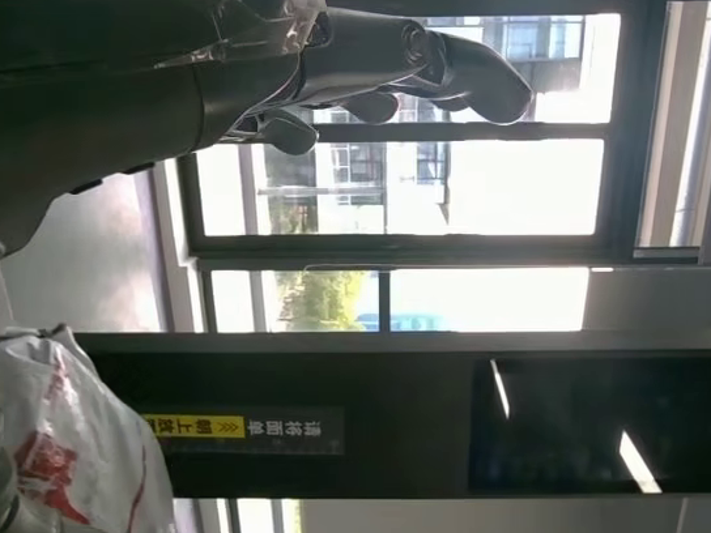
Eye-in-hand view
> What is the distance between the camera and pixel column 290, row 387?
a: 0.206 m b: 0.963 m c: 0.445 m d: 0.095 m
c: 0.445 m
> Need depth of pixel column 672, row 469 from the camera.
a: 0.825 m b: 3.031 m c: 0.431 m d: 1.582 m
c: 0.431 m
> Pixel column 379, row 399 — depth?
a: 0.440 m b: 0.660 m
a: 0.440 m
> Pixel column 650, row 244 is it farther from camera than pixel column 208, row 408?
a: Yes b: No
a: Yes
